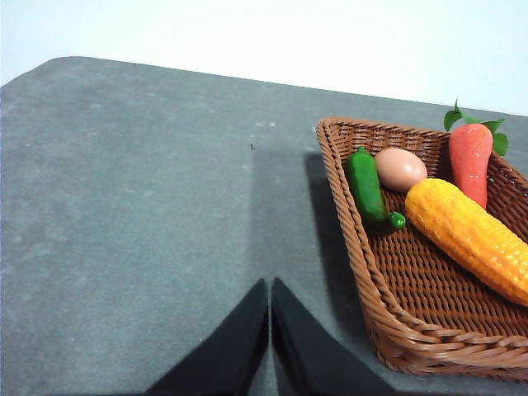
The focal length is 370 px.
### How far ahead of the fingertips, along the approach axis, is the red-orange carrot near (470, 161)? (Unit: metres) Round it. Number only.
0.26

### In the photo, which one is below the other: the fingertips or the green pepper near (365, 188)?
the fingertips

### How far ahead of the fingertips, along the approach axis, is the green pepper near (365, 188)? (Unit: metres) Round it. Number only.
0.23

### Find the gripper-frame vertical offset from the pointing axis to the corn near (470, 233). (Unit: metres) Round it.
down: 0.06

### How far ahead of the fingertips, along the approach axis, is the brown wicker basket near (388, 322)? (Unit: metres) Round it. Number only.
0.05

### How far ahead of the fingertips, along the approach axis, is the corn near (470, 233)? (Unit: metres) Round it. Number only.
0.16

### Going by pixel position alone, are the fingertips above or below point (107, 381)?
above

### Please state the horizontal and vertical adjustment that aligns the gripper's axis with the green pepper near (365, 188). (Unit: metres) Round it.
right: 0.09 / down: 0.04

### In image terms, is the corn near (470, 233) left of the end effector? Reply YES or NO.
NO

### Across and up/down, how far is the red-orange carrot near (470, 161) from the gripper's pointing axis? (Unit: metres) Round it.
right: 0.20 / down: 0.03

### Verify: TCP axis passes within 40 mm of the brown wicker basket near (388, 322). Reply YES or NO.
NO

